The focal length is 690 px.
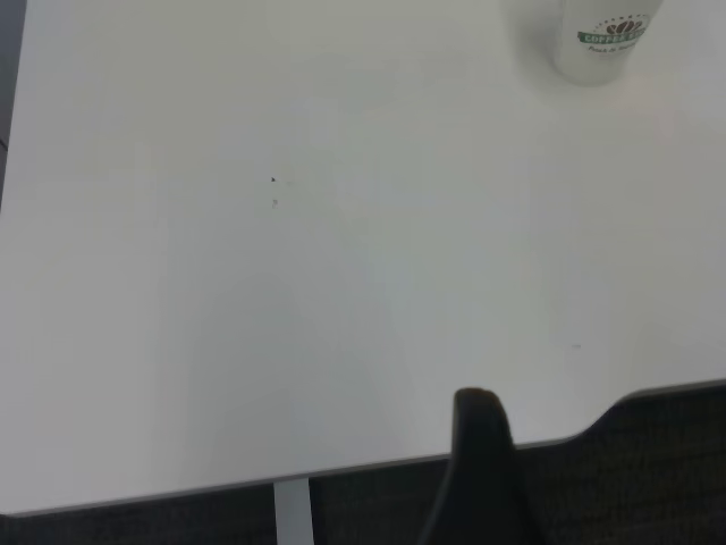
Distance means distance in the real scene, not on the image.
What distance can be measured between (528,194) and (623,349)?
143 millimetres

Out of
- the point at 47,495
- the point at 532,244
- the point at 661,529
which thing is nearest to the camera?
the point at 47,495

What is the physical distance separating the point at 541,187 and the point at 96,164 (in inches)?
14.57

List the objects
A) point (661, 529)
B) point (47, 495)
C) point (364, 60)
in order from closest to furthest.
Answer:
point (47, 495) → point (364, 60) → point (661, 529)

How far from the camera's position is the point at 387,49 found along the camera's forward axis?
2.072ft

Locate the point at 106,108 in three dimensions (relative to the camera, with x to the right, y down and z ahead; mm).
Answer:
(-232, -152, 616)

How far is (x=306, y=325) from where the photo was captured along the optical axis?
0.52 metres

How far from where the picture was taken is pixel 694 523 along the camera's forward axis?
1.37 metres

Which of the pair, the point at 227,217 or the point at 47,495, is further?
the point at 227,217

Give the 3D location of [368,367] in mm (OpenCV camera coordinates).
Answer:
(-2, 63, 502)

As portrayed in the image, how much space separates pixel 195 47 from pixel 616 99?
37.7cm

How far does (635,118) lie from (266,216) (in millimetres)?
318

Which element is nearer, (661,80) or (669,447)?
(661,80)

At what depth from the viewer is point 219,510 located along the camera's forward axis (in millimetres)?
1429

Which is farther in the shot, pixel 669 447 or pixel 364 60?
pixel 669 447

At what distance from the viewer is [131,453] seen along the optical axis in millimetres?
482

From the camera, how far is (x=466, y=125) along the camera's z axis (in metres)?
0.59

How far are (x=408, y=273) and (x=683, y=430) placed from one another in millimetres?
1152

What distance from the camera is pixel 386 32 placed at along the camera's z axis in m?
0.64

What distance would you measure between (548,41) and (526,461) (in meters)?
1.02

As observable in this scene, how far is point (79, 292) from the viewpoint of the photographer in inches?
21.19

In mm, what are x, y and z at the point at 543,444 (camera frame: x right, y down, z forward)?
(119, 113, 481)

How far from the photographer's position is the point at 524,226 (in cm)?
54.7
